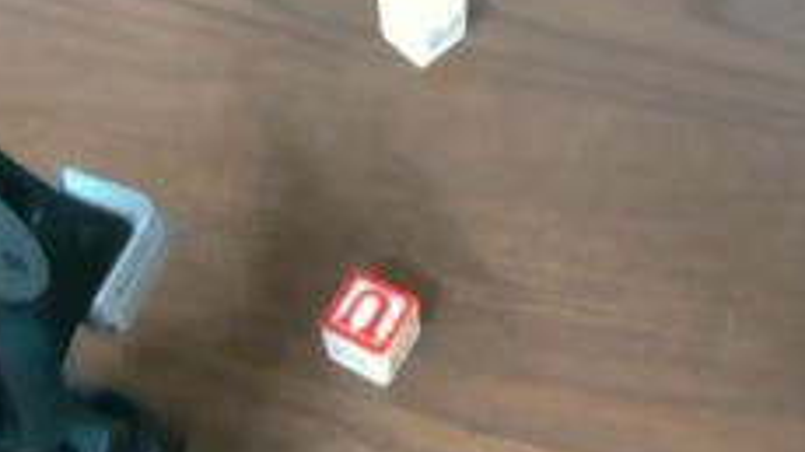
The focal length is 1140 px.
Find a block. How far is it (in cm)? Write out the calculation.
Location: (372, 320)
Endpoints: (330, 303), (410, 347)
Apparent span = √((410 - 330)² + (347 - 303)²) = 91 px
True span ≈ 3.7 cm
Depth = focal length · true span / apparent span = 1140 · 3.7 / 91 = 46.4 cm
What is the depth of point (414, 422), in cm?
47.0
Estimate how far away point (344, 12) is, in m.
0.56
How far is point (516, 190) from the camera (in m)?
0.51
